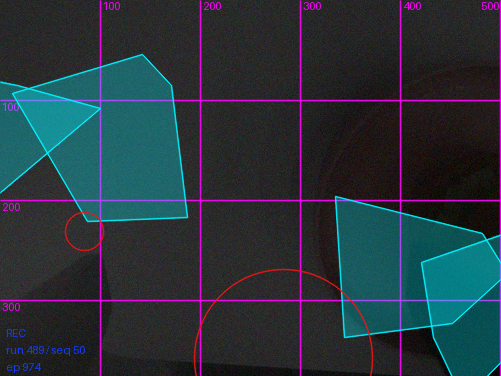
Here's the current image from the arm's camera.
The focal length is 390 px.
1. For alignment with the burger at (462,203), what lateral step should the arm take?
128mm right, approximately.
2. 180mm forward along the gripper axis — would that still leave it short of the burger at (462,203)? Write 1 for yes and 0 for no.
0
